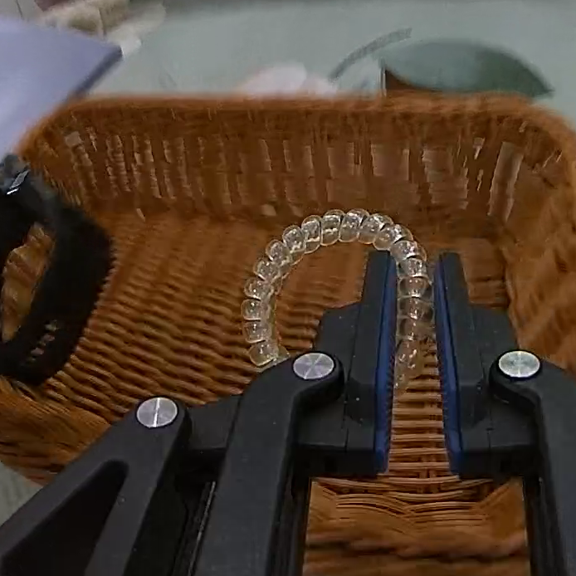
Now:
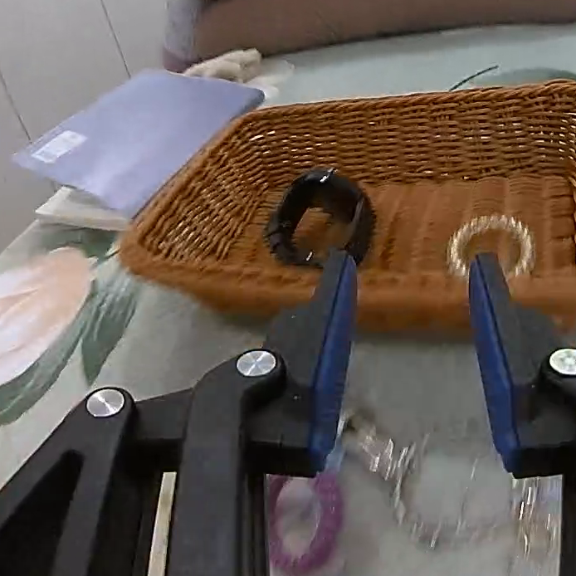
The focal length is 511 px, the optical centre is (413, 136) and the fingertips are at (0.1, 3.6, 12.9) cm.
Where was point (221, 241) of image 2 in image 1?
[14, 302]
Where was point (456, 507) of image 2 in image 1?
out of view
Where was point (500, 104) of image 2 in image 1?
[407, 124]
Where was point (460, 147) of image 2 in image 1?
[342, 180]
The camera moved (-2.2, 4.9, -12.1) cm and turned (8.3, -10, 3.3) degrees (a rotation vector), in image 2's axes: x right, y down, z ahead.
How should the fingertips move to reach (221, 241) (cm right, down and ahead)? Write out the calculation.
Match in image 1: (14, 302)
Lens distortion: too large to triangulate
Depth by eye ≈ 33.0 cm
Right of the camera ≈ -13.3 cm
Down from the camera ≈ 7.2 cm
Offset = (right, down, depth) − fingertips = (-13.3, 7.2, 33.0) − (0.1, 3.6, 12.9) = (-13.4, 3.6, 20.1) cm
Would closing now pinch that exact spot? no
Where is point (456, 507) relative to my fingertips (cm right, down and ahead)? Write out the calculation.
Match in image 1: out of view, so can't triangulate
Depth by eye ≈ 16.7 cm
Right of the camera ≈ 1.8 cm
Down from the camera ≈ 15.1 cm
Offset = (right, down, depth) − fingertips = (1.8, 15.1, 16.7) − (0.1, 3.6, 12.9) = (1.7, 11.5, 3.8) cm
Would closing now pinch that exact spot? no
